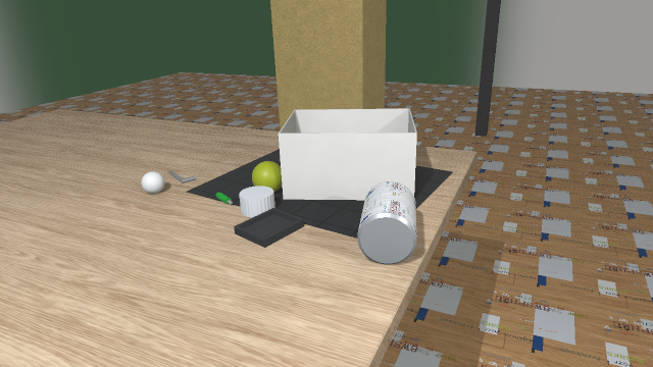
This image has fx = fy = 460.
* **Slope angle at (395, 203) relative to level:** 14 degrees
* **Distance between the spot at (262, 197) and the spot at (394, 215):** 246 mm
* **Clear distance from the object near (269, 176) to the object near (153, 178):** 163 mm
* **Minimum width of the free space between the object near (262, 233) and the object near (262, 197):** 6 mm
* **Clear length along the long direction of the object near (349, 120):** 218 mm
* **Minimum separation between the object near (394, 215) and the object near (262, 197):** 154 mm
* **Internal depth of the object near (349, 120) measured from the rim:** 116 mm
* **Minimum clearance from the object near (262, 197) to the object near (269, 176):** 19 mm
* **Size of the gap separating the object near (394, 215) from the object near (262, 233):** 93 mm
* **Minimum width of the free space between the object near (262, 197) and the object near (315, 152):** 27 mm
